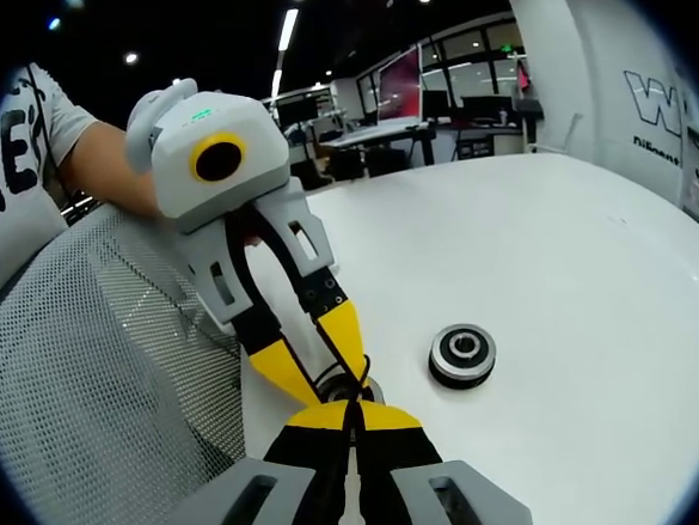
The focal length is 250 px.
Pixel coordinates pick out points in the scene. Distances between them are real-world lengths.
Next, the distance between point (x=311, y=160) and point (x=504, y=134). 100.5 inches.
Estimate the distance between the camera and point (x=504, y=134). 67.5 inches.
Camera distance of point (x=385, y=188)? 19.6 inches.
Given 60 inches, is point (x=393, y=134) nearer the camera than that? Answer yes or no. Yes.
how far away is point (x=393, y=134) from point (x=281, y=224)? 23.2 inches.
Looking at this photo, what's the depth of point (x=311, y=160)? 133.5 inches.
